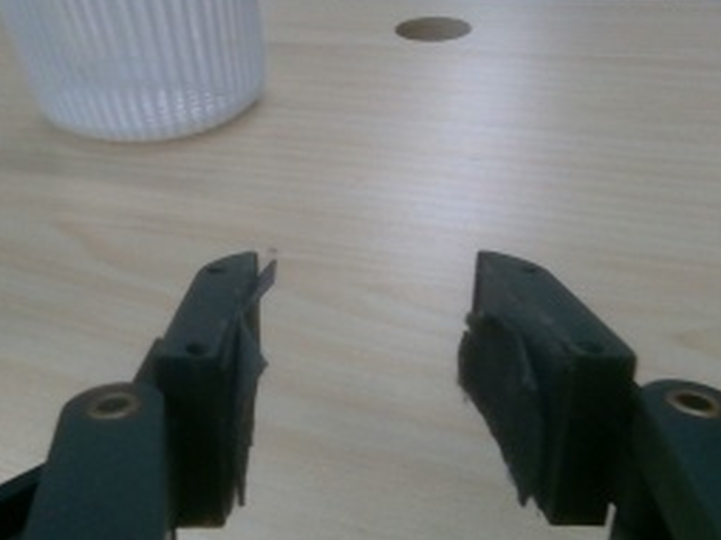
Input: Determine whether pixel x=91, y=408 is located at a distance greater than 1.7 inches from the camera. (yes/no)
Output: yes
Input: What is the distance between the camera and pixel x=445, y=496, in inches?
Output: approx. 6.1 inches
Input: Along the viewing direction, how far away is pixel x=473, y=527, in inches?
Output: approx. 5.9 inches
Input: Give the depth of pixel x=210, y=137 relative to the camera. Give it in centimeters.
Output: approx. 30.5 centimeters
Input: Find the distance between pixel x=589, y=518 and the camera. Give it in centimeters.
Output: approx. 7.5 centimeters
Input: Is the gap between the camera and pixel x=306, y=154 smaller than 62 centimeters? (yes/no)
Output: yes
